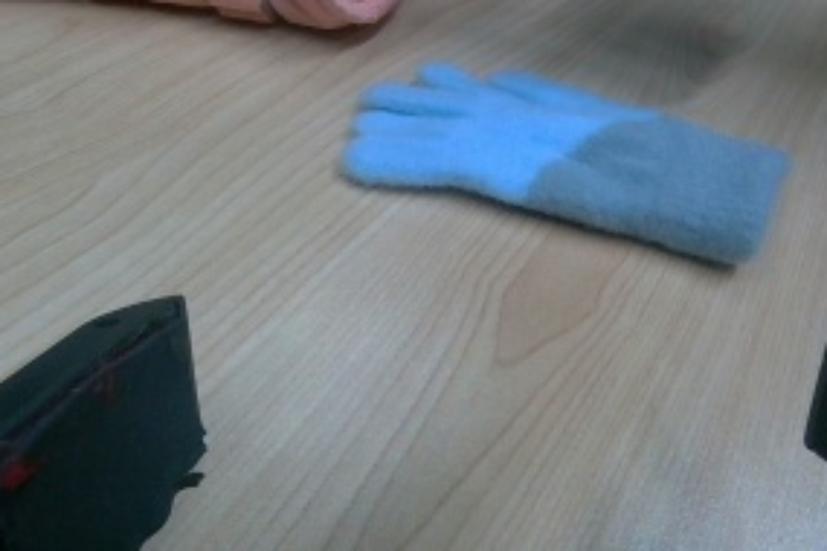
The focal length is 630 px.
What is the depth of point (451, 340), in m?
0.15
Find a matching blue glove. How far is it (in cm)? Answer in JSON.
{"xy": [570, 158], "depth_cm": 19.0}
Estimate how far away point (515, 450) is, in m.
0.14
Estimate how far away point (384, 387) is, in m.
0.14
